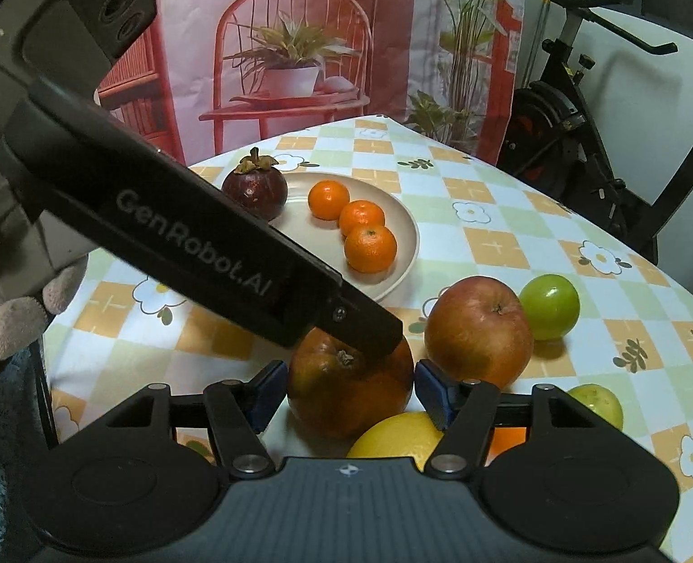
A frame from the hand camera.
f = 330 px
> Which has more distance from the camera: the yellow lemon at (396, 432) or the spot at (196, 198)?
yellow lemon at (396, 432)
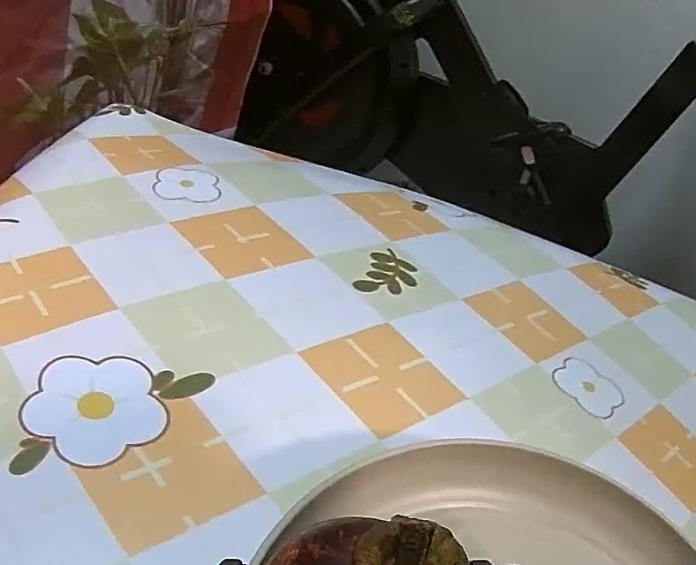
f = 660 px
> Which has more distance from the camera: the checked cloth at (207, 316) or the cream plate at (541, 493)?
checked cloth
